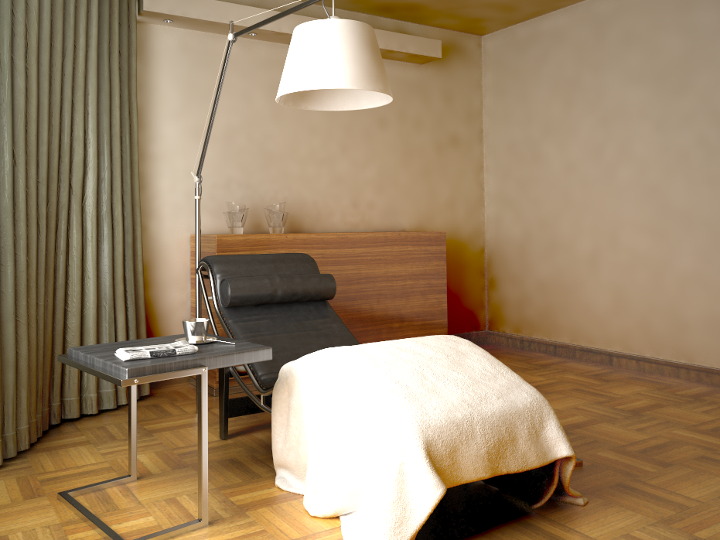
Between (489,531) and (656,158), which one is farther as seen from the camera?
(656,158)

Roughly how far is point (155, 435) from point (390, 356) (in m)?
1.39

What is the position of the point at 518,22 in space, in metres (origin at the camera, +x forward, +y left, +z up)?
(5.07, -1.21, 1.88)

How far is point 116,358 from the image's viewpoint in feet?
7.15

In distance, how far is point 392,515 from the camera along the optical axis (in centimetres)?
194

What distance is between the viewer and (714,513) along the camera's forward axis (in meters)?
2.27

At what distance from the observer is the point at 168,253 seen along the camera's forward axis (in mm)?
4105

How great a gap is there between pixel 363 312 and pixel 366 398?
7.41ft

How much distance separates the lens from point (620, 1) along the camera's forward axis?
171 inches

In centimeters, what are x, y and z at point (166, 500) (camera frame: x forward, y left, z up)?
(240, 66, -78)

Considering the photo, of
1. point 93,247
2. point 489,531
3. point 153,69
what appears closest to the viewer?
point 489,531

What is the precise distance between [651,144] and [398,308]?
190cm

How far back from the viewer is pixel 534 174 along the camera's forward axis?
16.6ft

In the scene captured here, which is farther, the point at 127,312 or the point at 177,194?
the point at 177,194

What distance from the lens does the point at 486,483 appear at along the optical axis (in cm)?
251

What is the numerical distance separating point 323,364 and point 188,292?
6.89 ft

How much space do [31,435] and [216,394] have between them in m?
1.08

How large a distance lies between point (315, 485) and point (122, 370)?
726 mm

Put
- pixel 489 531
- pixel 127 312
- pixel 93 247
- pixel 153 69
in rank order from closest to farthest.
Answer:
1. pixel 489 531
2. pixel 93 247
3. pixel 127 312
4. pixel 153 69

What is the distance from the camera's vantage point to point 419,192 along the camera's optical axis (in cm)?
513

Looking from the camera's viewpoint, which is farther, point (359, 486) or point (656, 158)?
point (656, 158)

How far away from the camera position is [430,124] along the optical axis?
17.0ft

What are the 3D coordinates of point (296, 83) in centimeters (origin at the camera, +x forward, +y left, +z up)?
(239, 23, 66)
